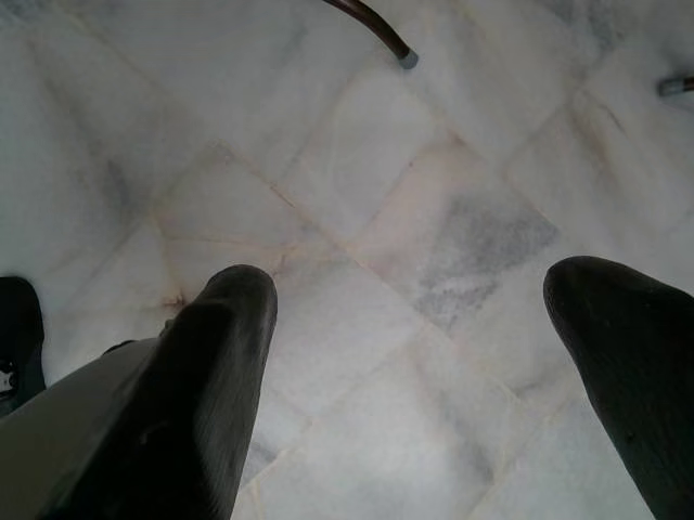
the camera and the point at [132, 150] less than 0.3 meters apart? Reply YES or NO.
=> NO
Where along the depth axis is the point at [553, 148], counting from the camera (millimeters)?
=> 699 millimeters
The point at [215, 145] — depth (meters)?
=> 0.628 meters
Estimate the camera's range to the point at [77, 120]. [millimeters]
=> 604 millimeters
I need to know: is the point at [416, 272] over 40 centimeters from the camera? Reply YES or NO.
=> YES
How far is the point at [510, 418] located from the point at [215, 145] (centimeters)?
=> 60.7 centimeters
